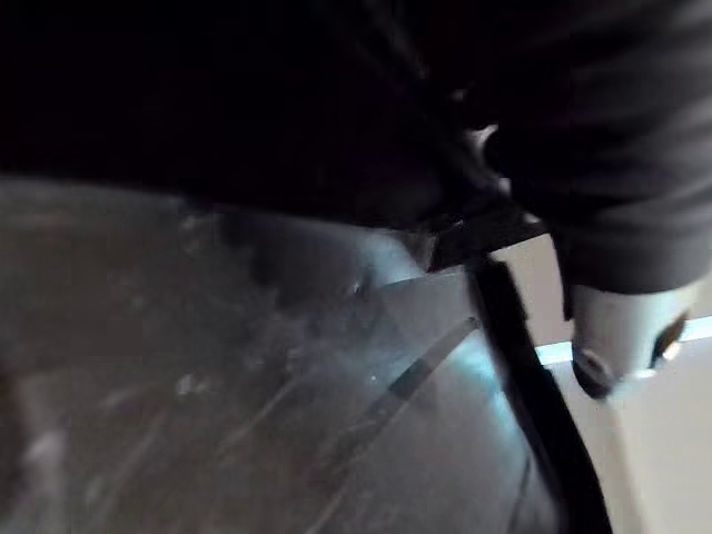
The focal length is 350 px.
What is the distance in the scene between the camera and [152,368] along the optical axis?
0.083m

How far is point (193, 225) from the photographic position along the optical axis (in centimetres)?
9.8

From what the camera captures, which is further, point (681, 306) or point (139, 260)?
point (681, 306)

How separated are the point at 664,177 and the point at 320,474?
0.123 meters

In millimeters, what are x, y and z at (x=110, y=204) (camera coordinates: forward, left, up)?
(80, 59, 19)

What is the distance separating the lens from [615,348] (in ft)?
0.472

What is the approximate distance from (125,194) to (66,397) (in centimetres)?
4.6

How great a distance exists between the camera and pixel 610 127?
85mm

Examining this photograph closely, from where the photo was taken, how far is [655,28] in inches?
3.76

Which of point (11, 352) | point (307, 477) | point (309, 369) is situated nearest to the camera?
point (11, 352)

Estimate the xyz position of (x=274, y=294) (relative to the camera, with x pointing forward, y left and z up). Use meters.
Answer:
(0.120, 0.031, -0.002)

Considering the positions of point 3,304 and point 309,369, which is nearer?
point 3,304

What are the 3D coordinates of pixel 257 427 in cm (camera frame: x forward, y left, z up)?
(8.1, 2.5, -3.3)

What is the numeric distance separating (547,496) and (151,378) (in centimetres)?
17.4

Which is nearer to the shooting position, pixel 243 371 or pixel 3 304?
pixel 3 304

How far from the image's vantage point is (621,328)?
0.446 feet

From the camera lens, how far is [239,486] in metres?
0.076

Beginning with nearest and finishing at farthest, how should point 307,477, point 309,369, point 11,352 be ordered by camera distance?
1. point 11,352
2. point 307,477
3. point 309,369

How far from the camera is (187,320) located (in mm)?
94

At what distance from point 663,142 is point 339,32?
0.285ft

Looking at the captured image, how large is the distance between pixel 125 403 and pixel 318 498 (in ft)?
0.163

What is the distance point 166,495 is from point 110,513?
0.035ft

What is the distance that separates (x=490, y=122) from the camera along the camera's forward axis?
10.7cm
